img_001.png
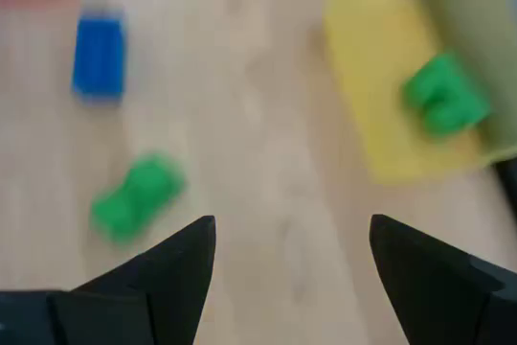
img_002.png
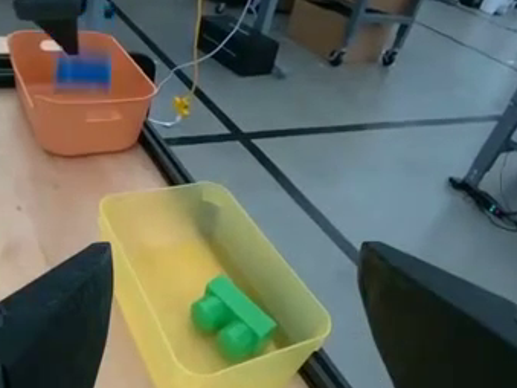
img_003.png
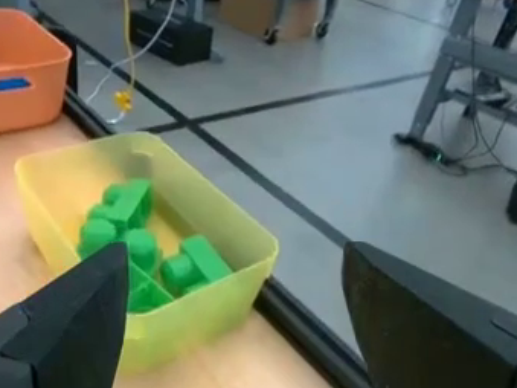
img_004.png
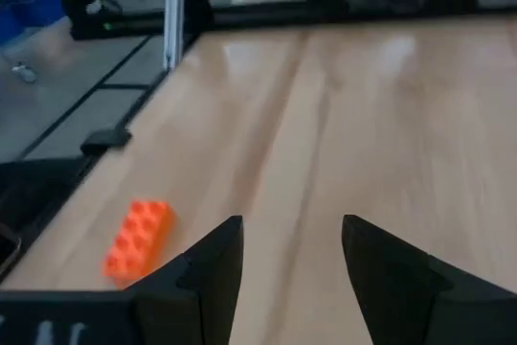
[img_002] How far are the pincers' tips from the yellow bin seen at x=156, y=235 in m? 0.362 m.
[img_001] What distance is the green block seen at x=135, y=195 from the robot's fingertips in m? 0.133 m.
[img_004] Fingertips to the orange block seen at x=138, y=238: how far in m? 0.160 m.
